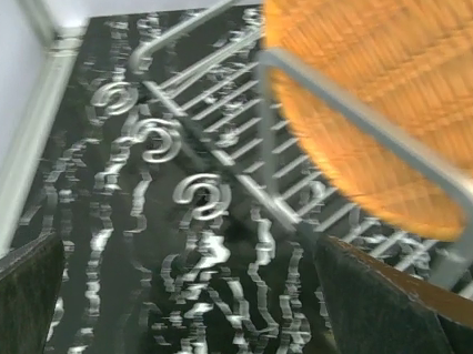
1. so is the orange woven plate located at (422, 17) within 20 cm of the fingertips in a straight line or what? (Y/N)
Y.
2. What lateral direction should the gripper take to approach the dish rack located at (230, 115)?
Right.
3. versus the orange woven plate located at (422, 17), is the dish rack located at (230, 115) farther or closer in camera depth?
Farther.
